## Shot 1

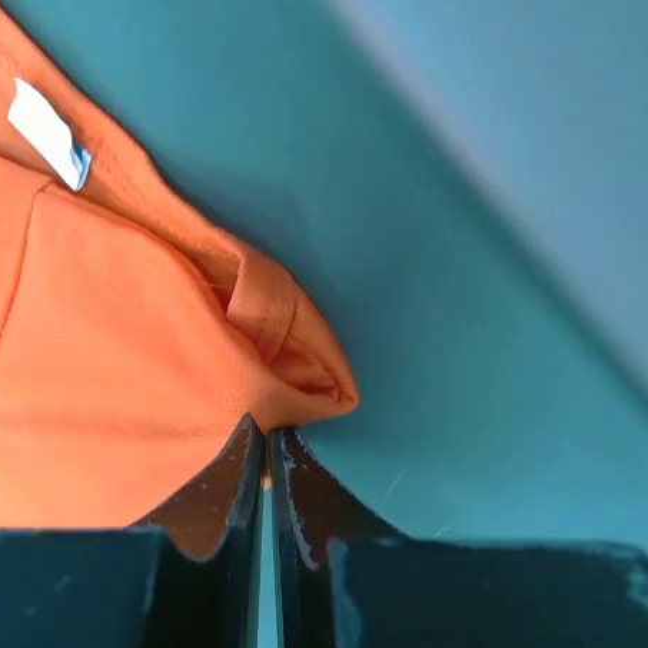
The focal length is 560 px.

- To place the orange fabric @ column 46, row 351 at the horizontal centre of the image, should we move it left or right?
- Right
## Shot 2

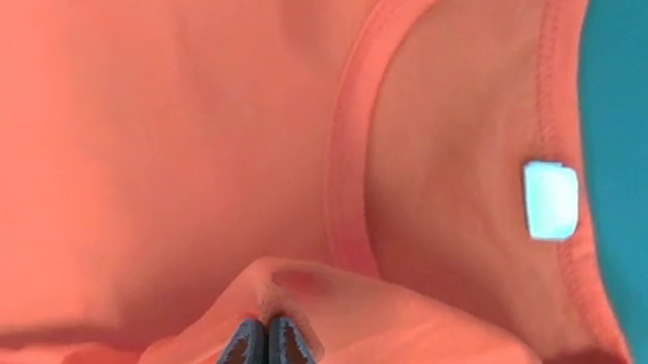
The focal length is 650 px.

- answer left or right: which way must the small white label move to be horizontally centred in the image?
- Left
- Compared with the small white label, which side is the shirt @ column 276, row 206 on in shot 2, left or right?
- Left
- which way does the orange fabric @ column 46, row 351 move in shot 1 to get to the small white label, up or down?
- Up
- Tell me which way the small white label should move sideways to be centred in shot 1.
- Right
